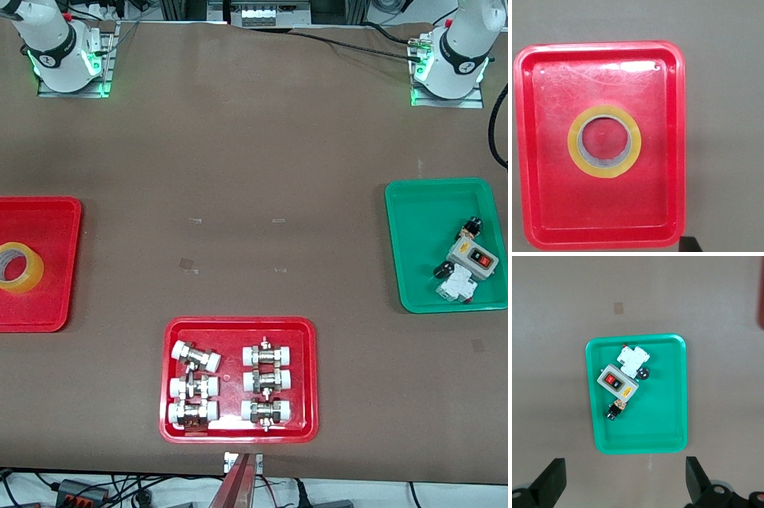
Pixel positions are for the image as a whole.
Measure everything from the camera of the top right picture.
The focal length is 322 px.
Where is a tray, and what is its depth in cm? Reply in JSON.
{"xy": [540, 209], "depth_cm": 54.6}
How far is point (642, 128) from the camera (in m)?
0.531
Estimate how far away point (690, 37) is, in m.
0.514
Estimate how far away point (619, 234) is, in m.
0.538
